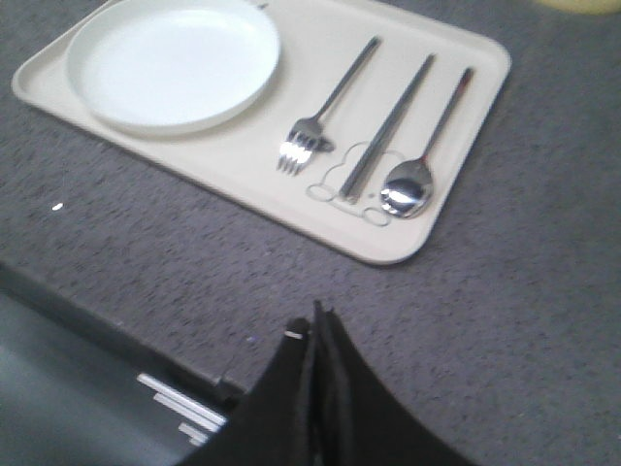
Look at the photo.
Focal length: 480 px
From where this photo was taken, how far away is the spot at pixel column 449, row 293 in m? 0.321 meters
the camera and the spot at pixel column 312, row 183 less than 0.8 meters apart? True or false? true
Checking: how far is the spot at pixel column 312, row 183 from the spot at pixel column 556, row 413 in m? 0.219 meters
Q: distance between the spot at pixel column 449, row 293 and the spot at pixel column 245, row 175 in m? 0.175 meters
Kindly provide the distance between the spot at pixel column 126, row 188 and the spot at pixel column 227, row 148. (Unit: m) 0.084 meters
